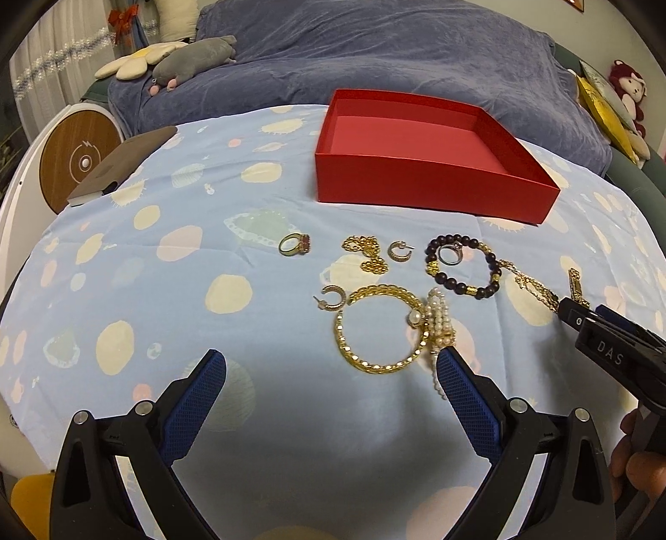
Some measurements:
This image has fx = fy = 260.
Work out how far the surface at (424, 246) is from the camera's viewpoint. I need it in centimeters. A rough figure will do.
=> About 20 centimeters from the camera.
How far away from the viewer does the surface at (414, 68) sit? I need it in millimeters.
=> 709 millimeters.
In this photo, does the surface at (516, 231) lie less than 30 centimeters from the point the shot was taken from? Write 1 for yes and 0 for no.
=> 1
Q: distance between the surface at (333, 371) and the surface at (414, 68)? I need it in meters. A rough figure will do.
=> roughly 1.01 meters
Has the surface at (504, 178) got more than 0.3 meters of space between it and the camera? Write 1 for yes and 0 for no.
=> 0
